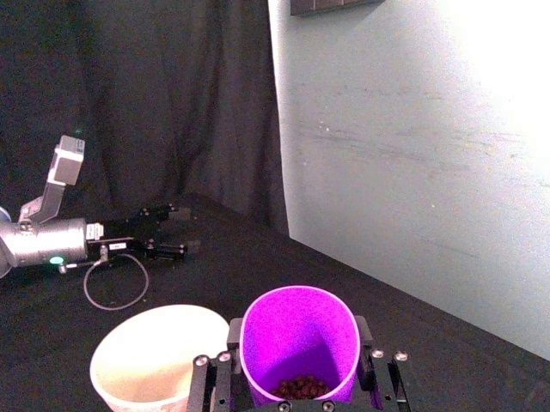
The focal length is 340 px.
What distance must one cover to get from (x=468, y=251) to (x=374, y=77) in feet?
1.462

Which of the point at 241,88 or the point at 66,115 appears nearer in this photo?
the point at 66,115

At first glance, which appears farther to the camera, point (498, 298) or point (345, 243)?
point (345, 243)

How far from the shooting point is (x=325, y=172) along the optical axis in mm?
979

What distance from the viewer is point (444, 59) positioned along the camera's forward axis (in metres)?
0.662

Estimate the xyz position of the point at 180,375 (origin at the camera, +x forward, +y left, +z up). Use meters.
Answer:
(0.376, 0.106, -0.189)

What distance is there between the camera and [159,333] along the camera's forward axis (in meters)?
0.383

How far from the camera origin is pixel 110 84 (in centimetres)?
80.7

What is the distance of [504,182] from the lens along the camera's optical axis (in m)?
0.640

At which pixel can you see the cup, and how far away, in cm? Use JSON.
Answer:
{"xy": [296, 325], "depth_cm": 17.0}

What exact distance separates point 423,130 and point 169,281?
60.2 centimetres

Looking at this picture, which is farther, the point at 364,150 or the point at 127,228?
the point at 364,150

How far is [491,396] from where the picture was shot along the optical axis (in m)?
0.363

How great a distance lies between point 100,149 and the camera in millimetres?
834

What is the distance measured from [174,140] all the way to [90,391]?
69.7 centimetres

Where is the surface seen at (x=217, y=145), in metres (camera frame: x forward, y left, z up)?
(1.019, 0.170, 0.184)

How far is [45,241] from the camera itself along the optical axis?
1.400 ft

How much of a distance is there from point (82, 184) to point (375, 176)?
0.730m
